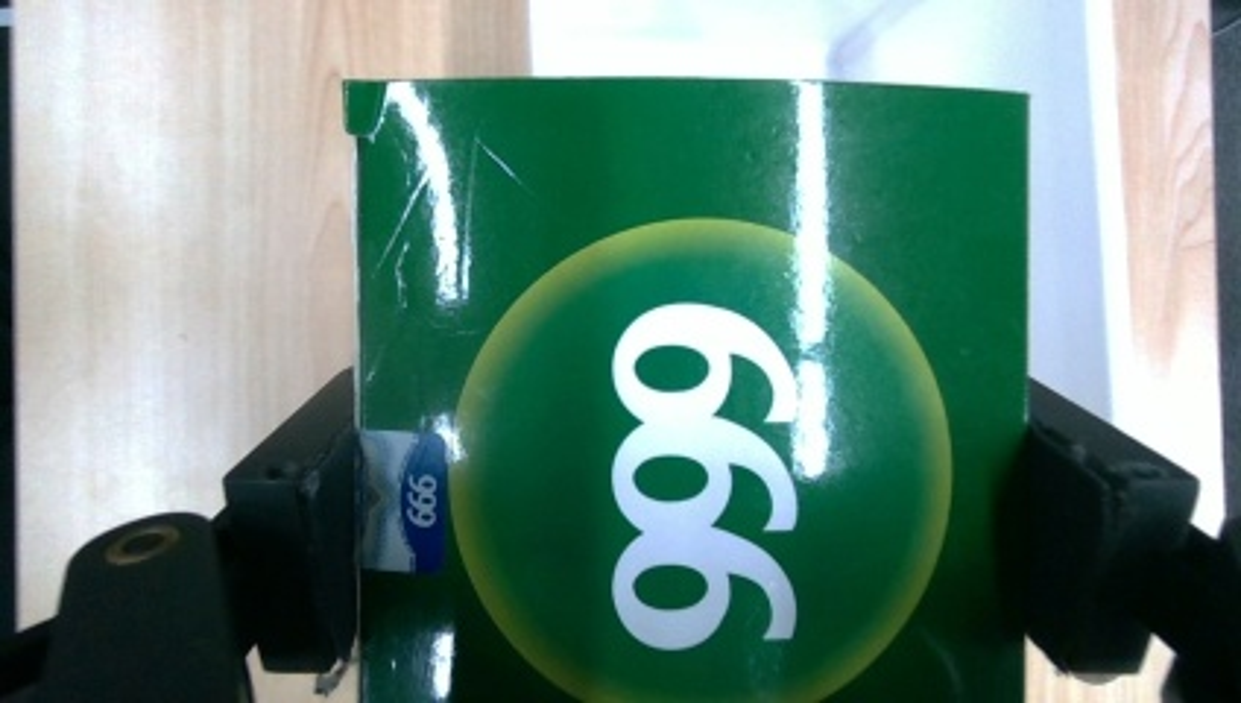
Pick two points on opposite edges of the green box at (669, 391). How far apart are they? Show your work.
Actual span ≈ 7.8 cm
Endpoints: (361, 391), (1022, 391)
Span in pixels = 1022 − 361 = 661 px
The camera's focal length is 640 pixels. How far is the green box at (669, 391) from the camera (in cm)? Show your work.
Distance from the camera = focal length × actual span ÷ span in pixels = 640 × 7.8 ÷ 661 = 7.6 cm
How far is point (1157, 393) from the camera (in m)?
0.349
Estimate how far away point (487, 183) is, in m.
0.072
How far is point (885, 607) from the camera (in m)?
0.075
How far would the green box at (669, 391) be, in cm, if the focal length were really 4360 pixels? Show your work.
Distance from the camera = focal length × actual span ÷ span in pixels = 4360 × 7.8 ÷ 661 = 51.4 cm
